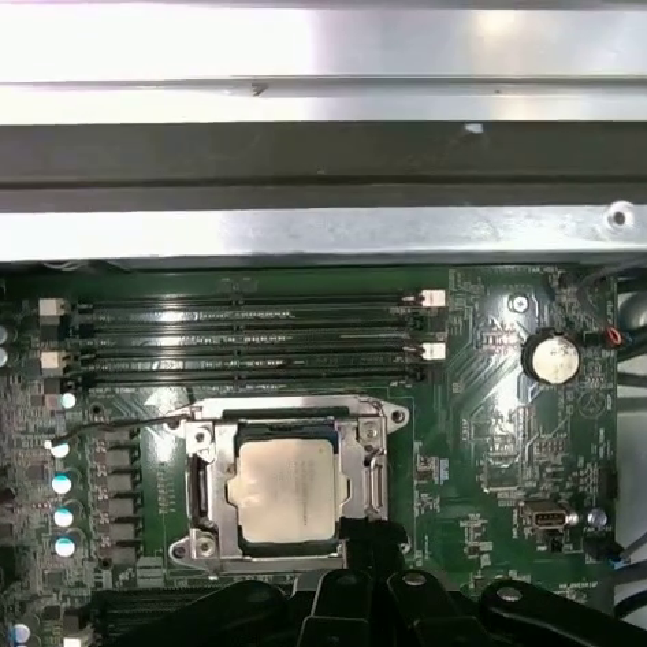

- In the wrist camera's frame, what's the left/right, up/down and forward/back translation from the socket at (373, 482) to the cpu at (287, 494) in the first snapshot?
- Left: 3.6 cm, down: 0.4 cm, back: 0.3 cm.
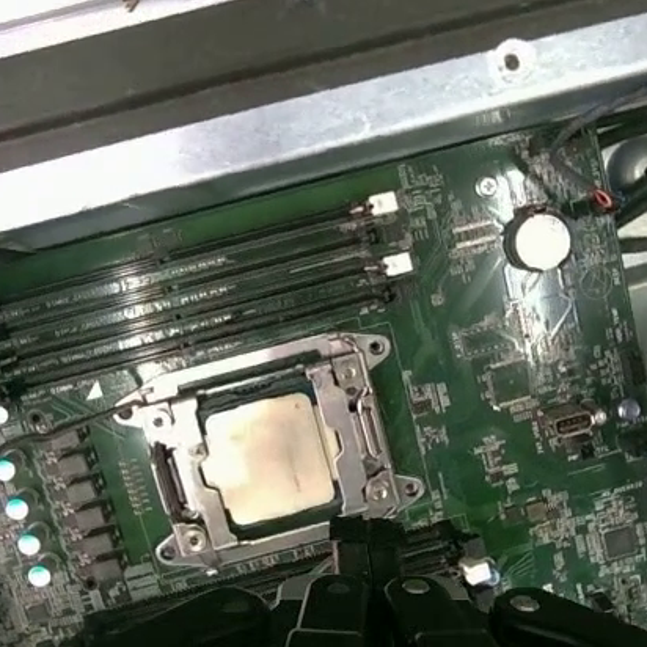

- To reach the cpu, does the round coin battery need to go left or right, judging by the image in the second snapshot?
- Left.
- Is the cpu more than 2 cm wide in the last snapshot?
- Yes.
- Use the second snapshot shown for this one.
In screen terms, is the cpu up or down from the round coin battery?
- Down.
